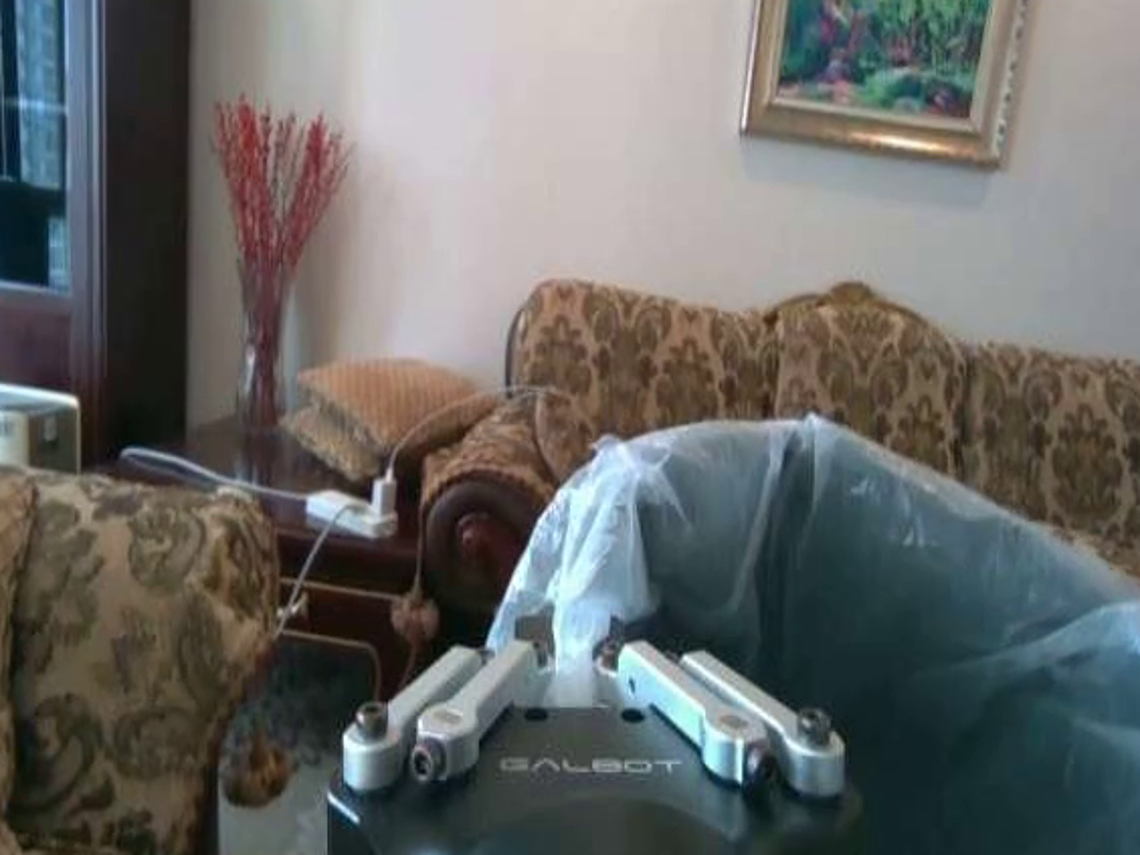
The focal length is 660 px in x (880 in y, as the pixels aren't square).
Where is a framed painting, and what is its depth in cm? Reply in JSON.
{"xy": [888, 23], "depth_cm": 194.8}
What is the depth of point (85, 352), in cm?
177.8
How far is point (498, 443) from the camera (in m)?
1.39
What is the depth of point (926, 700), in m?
0.25
